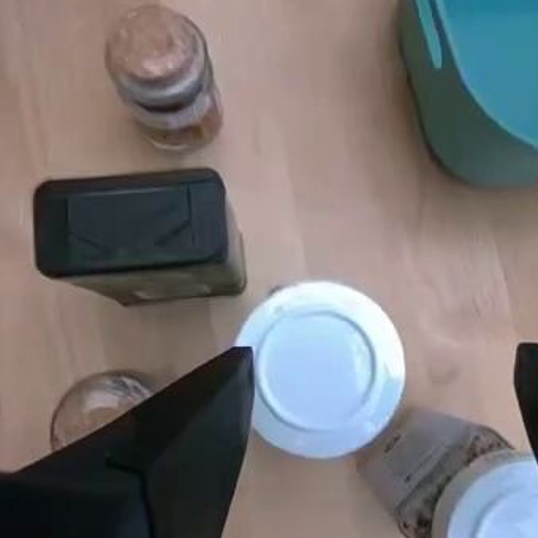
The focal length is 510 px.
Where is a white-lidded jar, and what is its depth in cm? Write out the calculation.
Location: (318, 331)
Edge pixels: (306, 281), (341, 455)
Size in pixels = √((341 - 306)² + (455 - 281)²) = 177 px
True size ≈ 4.4 cm
Depth = focal length · true size / size in pixels = 510 · 4.4 / 177 = 12.7 cm
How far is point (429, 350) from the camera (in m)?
0.237
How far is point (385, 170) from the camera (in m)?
0.249
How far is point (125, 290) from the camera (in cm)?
18.4
